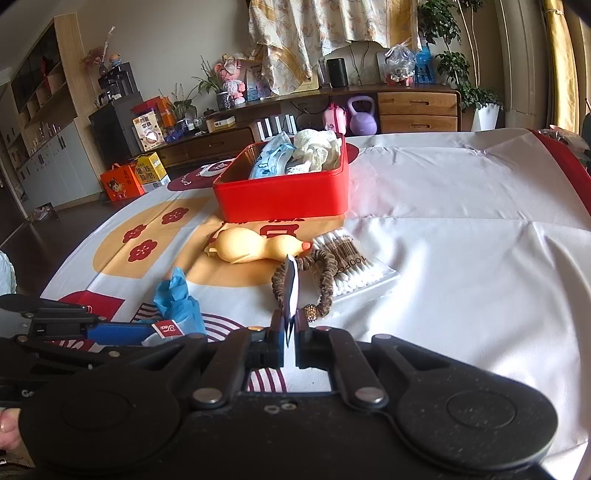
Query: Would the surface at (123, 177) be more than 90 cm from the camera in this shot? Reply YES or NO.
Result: YES
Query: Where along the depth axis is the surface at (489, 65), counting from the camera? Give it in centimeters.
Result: approximately 107.2 cm
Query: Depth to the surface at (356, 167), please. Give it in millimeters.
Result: approximately 456 mm
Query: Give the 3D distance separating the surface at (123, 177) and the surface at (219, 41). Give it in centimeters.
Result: approximately 138.5 cm
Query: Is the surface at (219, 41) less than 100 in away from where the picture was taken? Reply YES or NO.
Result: YES
